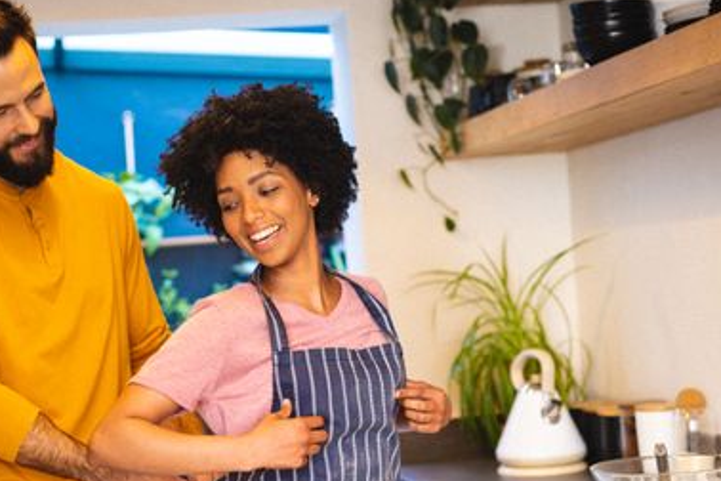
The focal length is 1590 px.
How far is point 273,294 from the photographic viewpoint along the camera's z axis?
2.31 m

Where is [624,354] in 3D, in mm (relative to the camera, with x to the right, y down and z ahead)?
(613, 264, 3716)

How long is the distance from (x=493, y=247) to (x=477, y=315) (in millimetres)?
174

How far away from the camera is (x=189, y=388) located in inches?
84.9

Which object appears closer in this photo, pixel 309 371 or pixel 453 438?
pixel 309 371

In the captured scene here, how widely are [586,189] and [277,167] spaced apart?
174 cm

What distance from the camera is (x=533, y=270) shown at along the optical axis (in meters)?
3.97

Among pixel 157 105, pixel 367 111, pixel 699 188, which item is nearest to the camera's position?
pixel 699 188

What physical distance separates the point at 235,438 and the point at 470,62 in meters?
1.90

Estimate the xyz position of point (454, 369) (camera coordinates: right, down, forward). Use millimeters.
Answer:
(228, 311, 3847)

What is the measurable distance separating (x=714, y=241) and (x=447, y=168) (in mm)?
867

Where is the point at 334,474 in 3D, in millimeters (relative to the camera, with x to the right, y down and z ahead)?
(-36, 326, 2214)

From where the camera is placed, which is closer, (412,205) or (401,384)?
(401,384)

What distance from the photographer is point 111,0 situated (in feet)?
12.4

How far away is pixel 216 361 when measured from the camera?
86.3 inches

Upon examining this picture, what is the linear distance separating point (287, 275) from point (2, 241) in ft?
1.68

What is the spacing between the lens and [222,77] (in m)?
7.57

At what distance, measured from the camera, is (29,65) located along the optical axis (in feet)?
8.14

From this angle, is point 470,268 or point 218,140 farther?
point 470,268

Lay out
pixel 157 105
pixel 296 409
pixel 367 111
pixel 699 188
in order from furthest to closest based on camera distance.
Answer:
pixel 157 105 > pixel 367 111 > pixel 699 188 > pixel 296 409

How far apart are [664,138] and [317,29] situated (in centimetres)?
420

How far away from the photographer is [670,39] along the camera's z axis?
2.54 m

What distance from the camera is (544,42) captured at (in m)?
3.97
